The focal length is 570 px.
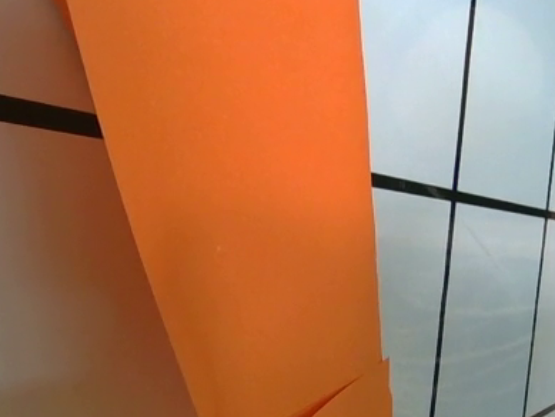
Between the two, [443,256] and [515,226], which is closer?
[443,256]

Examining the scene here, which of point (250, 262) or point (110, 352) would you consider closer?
point (110, 352)

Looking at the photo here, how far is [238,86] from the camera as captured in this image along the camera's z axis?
11.8 centimetres

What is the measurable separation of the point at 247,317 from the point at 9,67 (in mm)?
69

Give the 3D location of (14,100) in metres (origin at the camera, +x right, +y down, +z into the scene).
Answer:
(-0.040, -0.017, 0.084)

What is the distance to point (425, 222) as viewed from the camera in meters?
0.188

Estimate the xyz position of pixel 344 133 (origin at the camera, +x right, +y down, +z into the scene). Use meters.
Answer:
(0.016, -0.018, 0.146)

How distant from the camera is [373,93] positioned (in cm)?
16.0

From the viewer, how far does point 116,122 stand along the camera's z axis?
0.317 feet

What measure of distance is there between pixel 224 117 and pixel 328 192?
0.125 ft

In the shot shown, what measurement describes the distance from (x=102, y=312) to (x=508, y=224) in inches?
7.59

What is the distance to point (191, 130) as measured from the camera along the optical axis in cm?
11.0

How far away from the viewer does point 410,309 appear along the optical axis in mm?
184

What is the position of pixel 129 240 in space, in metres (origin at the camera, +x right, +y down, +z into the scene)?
(-0.027, 0.006, 0.101)

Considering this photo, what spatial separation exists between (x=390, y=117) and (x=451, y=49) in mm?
43

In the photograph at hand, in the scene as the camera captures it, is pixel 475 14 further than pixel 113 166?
Yes

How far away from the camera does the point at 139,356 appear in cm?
10.3

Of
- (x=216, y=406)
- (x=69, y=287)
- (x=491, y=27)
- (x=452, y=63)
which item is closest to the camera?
(x=69, y=287)

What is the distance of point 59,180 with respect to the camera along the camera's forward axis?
0.090 meters

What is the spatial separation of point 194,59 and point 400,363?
0.389ft

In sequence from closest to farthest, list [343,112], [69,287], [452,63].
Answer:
[69,287] → [343,112] → [452,63]

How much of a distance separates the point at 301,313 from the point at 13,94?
8.2cm

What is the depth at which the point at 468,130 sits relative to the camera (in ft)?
0.684
